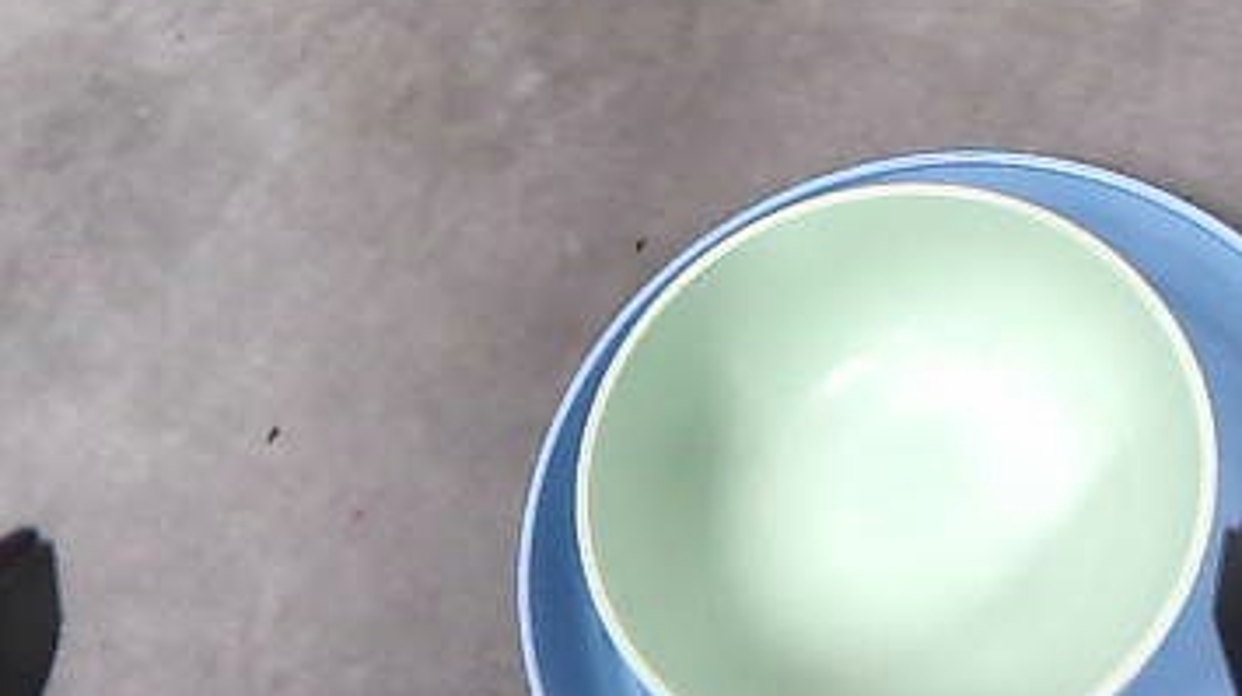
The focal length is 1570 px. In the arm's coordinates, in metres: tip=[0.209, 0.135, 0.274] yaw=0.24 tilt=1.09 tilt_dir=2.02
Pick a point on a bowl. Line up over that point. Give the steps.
Bowl: at (897, 477)
Spot straight below the gripper: below the picture
Offset right in the picture ~ -0.023 m
Offset up in the picture ~ 0.136 m
Picture right, in the arm's axes = (cos(yaw), sin(yaw)) = (cos(0.24), sin(0.24)) = (0.971, 0.238)
Picture up, in the arm's axes = (-sin(yaw), cos(yaw)) = (-0.238, 0.971)
Move = offset right * picture right + offset up * picture up = -0.023 * (0.971, 0.238) + 0.136 * (-0.238, 0.971) = (-0.055, 0.127) m
Target = tip + move = (0.209, 0.135) + (-0.055, 0.127) = (0.154, 0.262) m
Distance to move = sqrt((-0.055)**2 + 0.127**2) = 0.138 m
Lined up to begin with (within 0.02 m)? 0.138 >= 0.02, so no
